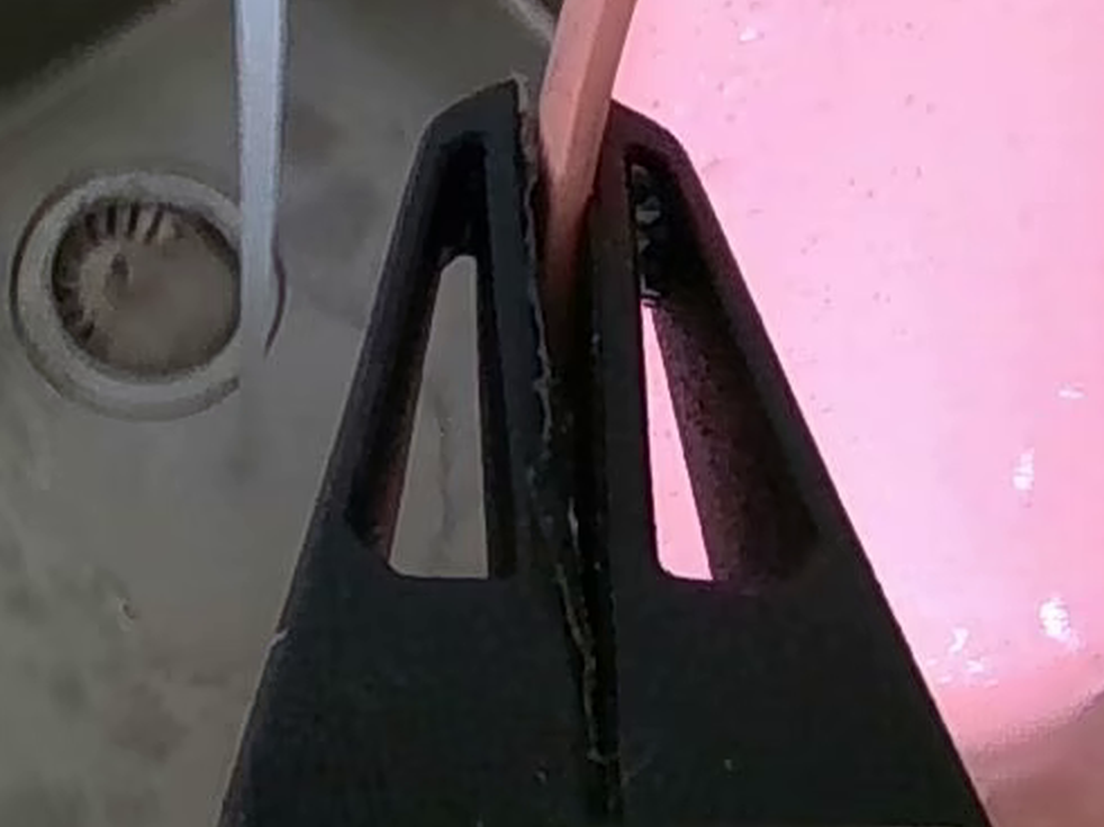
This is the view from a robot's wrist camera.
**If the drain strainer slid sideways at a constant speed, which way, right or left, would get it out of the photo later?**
right

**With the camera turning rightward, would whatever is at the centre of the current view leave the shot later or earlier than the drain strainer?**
later

